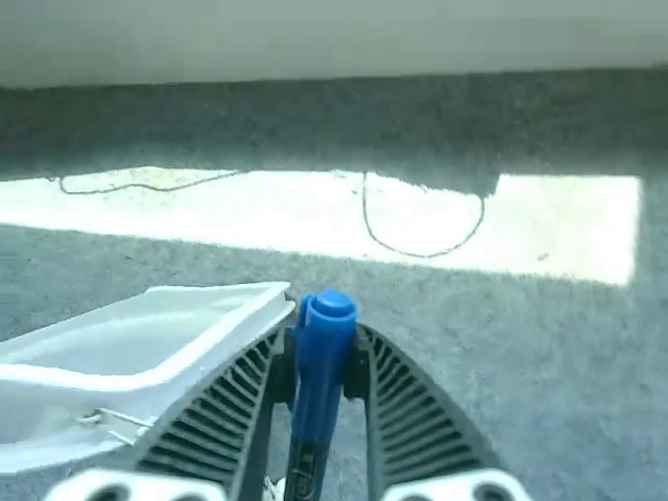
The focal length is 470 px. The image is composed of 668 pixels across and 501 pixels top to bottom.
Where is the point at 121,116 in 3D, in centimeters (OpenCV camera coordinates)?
(-23.8, -14.3, 50.0)

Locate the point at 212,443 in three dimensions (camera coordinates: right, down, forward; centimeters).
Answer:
(-2.4, 3.5, 8.6)

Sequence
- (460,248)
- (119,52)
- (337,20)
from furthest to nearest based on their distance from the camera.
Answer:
(119,52), (337,20), (460,248)

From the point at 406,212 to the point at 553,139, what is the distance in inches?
5.22

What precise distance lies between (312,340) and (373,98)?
362 millimetres

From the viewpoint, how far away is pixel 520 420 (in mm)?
295

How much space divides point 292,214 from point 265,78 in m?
0.169

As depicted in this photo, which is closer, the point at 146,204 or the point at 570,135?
the point at 570,135

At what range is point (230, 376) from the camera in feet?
0.350

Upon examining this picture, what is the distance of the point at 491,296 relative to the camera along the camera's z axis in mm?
335

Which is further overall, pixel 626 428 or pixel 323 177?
pixel 323 177

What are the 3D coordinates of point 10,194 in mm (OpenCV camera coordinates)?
(-341, -57, 479)

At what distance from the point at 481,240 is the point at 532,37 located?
17.8cm

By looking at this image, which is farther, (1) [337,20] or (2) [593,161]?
(1) [337,20]

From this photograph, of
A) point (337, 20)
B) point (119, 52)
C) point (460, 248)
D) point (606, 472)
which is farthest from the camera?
point (119, 52)

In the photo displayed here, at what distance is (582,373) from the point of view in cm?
30.1

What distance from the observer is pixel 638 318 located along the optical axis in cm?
30.9

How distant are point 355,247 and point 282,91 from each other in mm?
196

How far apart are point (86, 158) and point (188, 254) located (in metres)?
0.181

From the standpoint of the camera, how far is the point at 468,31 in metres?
0.393

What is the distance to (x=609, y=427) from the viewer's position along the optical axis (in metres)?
0.284

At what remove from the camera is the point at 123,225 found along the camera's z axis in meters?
0.432

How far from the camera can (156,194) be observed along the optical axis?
1.446ft
